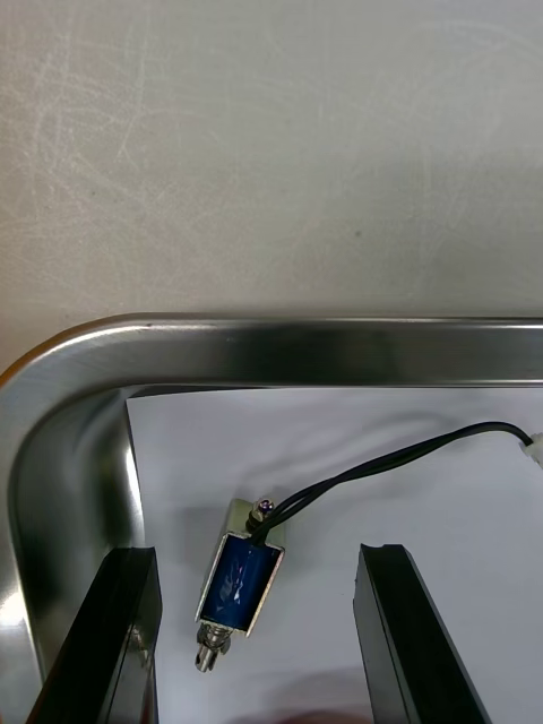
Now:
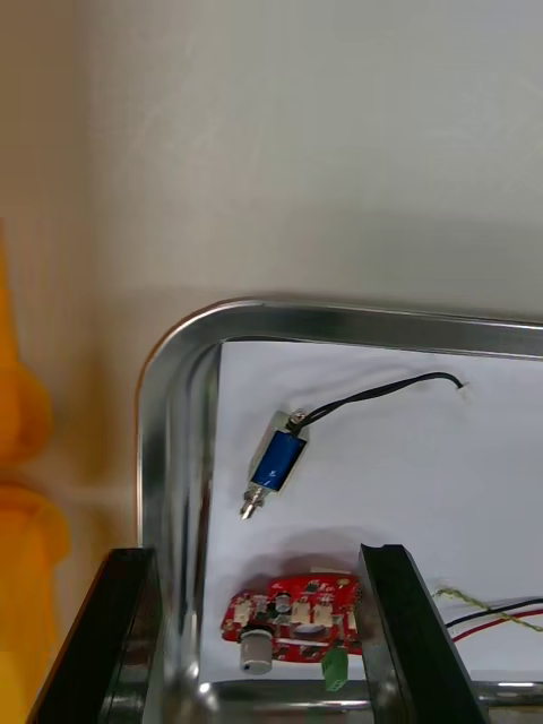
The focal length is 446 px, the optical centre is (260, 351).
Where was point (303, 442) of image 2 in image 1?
[276, 552]
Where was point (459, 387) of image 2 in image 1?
[528, 444]
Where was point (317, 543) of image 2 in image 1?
[323, 696]
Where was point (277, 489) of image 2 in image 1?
[244, 628]
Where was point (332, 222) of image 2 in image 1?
[283, 189]
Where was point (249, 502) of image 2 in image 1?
[206, 647]
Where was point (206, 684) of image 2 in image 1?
out of view
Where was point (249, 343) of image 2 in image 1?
[172, 397]
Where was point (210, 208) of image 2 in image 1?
[84, 184]
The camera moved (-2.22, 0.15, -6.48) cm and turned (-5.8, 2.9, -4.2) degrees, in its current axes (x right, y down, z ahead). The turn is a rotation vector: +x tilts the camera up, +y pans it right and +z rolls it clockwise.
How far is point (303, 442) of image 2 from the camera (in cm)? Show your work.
Match in image 1: (276, 552)
Lens distortion: small
Corrected for the turn = (276, 552) rotated by (5.8, -2.9, 4.2) degrees = (241, 500)
Parallax in x = 241 - 303 = -62 px
Pixels from centre = 241 - 260 = -19 px
Depth = (focal length * move right - pixels from centre * move ahead) / parallax = (446 * (-2.22) - (-19) * (-6.48)) / (-62) = (-990.12 - 123.12) / (-62) = -1113.24 / (-62) = 18.0 cm
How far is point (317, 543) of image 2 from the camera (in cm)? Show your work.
Match in image 1: (323, 696)
Lens distortion: too large to triangulate
Depth ≈ 21.1 cm
